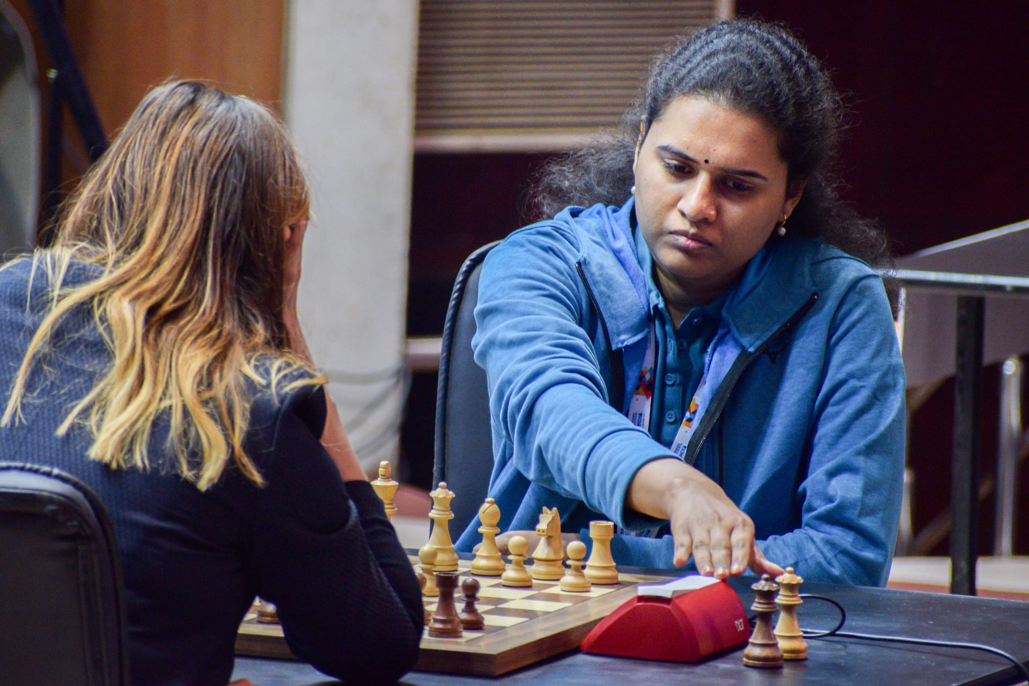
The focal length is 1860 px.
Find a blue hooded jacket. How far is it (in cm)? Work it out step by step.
Location: (753, 400)
Endpoints: (476, 335), (901, 452)
Size in pixels = sqrt((901 - 476)^2 + (452 - 335)^2) = 441 px
Real size: about 45.7 cm
Depth = focal length * real size / size in pixels = 1860 * 45.7 / 441 = 192.7 cm
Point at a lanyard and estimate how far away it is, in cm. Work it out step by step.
Location: (643, 412)
Endpoints: (654, 325), (656, 536)
Size in pixels = sqrt((656 - 654)^2 + (536 - 325)^2) = 211 px
Real size: about 22.1 cm
Depth = focal length * real size / size in pixels = 1860 * 22.1 / 211 = 194.8 cm
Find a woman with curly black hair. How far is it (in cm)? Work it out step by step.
Location: (701, 329)
Endpoints: (696, 32), (709, 572)
Size in pixels = sqrt((709 - 696)^2 + (572 - 32)^2) = 540 px
Real size: about 56.1 cm
Depth = focal length * real size / size in pixels = 1860 * 56.1 / 540 = 193.2 cm
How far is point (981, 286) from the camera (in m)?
2.250
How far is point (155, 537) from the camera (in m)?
1.314
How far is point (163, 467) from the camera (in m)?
1.319
